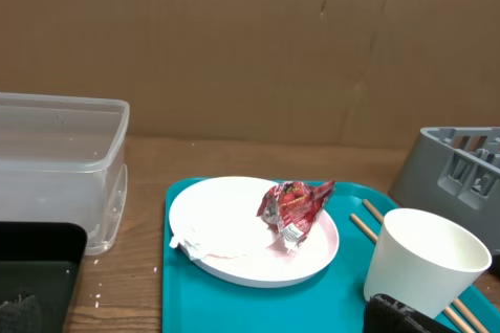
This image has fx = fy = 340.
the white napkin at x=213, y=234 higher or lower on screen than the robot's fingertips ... Higher.
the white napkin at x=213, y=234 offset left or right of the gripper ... 1.1 cm right.
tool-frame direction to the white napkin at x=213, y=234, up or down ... Down.
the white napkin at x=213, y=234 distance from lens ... 38.3 cm.
